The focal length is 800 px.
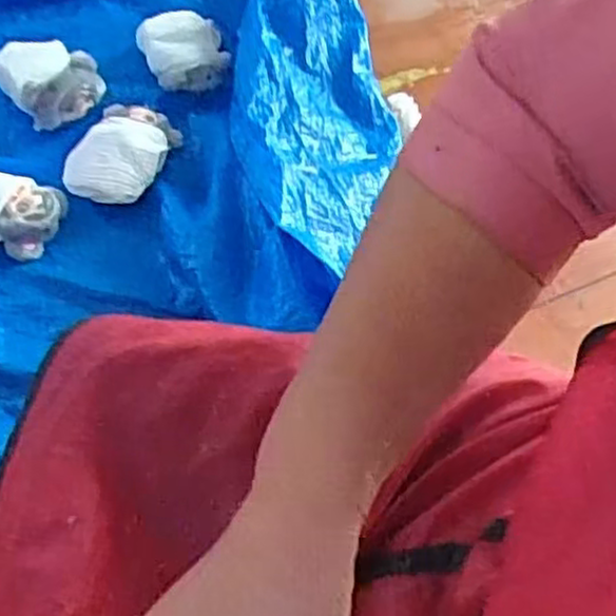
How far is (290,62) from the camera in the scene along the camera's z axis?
1.135 metres

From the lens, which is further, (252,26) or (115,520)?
(252,26)

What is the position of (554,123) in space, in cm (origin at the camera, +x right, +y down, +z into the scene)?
(9.2, -6.8, 30.1)

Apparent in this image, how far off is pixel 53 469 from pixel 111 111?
0.743 meters

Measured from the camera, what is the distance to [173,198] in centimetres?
101.3

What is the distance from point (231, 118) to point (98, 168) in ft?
0.618

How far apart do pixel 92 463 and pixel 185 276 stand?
0.530 m

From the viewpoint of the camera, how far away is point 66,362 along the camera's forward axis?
49.3cm

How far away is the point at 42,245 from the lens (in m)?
0.983

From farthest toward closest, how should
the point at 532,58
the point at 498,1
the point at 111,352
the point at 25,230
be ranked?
the point at 498,1
the point at 25,230
the point at 111,352
the point at 532,58

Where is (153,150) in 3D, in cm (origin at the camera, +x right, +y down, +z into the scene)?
(-20.2, -20.6, 104.1)

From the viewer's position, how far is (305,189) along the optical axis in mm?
988

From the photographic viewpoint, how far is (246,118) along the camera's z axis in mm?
1044

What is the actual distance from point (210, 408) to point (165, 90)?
2.617 feet

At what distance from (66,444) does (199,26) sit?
883 millimetres

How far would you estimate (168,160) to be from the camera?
1.086 metres

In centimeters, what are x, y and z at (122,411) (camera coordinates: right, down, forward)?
(-10.7, 6.0, 45.9)

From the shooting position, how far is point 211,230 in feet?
3.137

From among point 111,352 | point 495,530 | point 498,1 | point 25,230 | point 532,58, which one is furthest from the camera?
point 498,1

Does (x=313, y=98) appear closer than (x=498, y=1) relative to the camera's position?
Yes

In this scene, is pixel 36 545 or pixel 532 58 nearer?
pixel 532 58

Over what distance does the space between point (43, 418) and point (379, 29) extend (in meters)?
1.051

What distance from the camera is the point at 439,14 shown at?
1.329m
